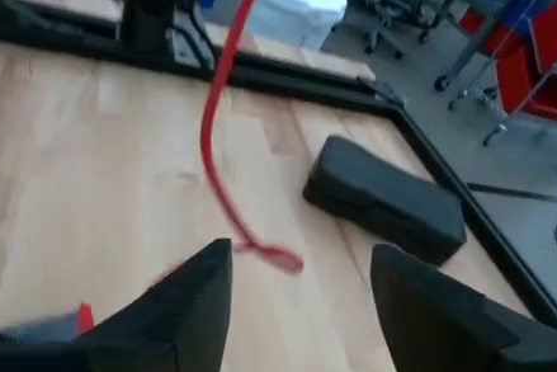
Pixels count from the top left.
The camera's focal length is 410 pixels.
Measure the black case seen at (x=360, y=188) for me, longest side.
15.5 cm

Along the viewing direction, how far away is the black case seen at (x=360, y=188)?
38.1 cm

